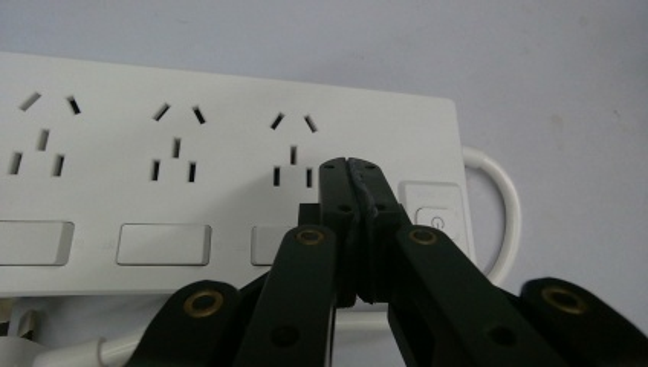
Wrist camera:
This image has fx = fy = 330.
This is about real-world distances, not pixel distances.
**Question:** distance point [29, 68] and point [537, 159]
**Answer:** 23.7 cm

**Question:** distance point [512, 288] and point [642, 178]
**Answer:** 11.9 cm

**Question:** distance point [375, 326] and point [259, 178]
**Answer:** 7.5 cm

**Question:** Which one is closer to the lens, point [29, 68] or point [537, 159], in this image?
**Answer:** point [29, 68]

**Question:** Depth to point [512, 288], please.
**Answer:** 16.0 cm

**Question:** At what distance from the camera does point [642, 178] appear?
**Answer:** 19.7 cm

